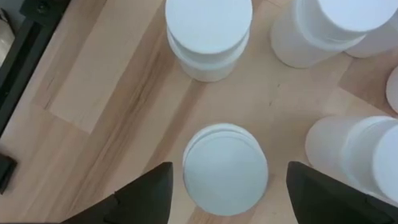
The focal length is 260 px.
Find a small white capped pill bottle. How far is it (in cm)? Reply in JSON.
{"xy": [225, 170], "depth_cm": 10.7}
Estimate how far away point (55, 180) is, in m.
0.179
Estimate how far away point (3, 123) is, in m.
0.177
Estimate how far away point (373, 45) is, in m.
0.149
